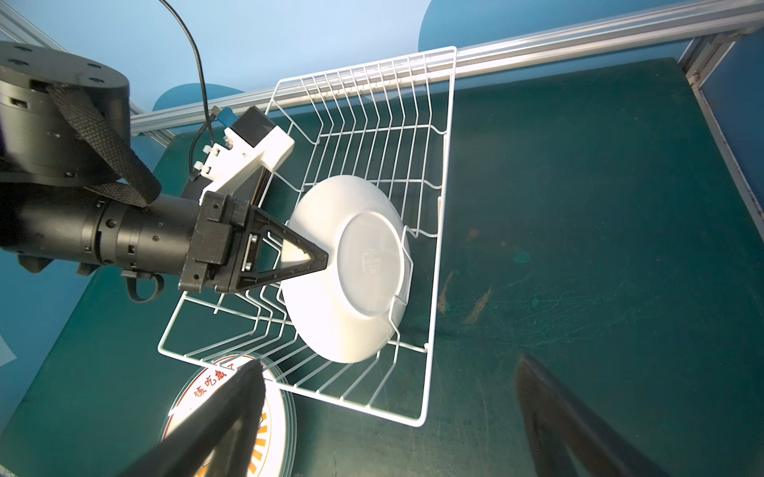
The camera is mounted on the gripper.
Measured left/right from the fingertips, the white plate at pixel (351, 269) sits thirty-four millimetres to the left.
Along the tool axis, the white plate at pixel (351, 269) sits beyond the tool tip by one hundred sixty-nine millimetres.
